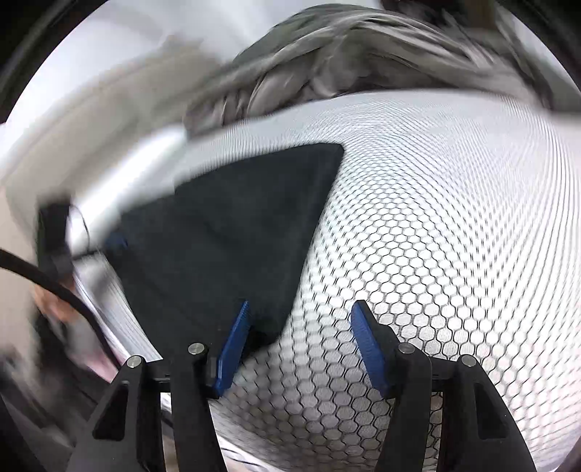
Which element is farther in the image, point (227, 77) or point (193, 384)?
point (227, 77)

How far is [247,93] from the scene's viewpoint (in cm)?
61.9

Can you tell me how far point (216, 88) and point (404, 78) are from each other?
61.7cm

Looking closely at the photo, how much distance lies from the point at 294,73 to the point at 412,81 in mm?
368

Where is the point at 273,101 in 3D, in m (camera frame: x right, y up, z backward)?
(-0.082, 0.503, -0.641)

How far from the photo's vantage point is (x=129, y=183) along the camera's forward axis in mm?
658

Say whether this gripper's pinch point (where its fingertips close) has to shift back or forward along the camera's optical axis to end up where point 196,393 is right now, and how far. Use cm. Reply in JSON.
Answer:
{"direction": "back", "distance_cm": 8.0}

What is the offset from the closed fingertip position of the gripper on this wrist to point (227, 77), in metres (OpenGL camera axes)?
(-0.238, 0.612, -0.433)

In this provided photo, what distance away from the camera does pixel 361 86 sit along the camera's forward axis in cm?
56.2

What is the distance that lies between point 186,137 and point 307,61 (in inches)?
27.56

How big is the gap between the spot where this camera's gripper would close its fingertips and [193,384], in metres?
0.08

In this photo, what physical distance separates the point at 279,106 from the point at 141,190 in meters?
0.61

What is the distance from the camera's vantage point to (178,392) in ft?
0.16

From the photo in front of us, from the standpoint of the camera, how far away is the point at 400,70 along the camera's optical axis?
1.474 feet

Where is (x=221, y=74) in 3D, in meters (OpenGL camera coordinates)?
(-0.263, 0.603, -0.568)

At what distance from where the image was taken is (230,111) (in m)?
0.69

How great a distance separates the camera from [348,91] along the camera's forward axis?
1.930ft

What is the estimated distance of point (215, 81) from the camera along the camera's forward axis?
58.4 cm

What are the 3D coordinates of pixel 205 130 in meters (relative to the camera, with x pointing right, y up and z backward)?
(-0.383, 0.491, -0.784)

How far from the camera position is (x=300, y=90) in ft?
2.02

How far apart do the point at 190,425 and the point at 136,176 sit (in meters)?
0.95

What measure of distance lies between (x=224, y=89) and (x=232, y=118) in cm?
13.4

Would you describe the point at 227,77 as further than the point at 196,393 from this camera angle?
Yes
